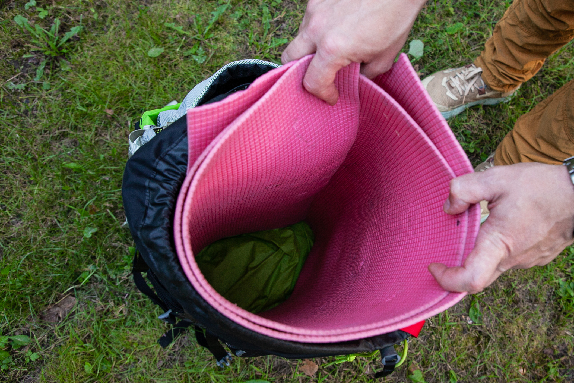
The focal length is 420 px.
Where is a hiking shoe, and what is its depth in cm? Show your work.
Position in the image: (461, 90)
Edges: (423, 85), (514, 93)
Span in the image = sqrt((514 - 423)^2 + (93 - 85)^2) = 91 px
Actual span: about 19.2 cm
Distance = focal length * actual span / span in the image = 420 * 19.2 / 91 = 88.6 cm
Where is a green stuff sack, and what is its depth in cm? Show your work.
Position in the image: (257, 265)
Edges: (207, 281), (312, 246)
Span in the image = sqrt((312 - 207)^2 + (281 - 246)^2) = 111 px
Actual span: about 17.3 cm
Distance = focal length * actual span / span in the image = 420 * 17.3 / 111 = 65.5 cm
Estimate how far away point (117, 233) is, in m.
0.806
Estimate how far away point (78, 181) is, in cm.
81.8
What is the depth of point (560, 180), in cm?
43.2
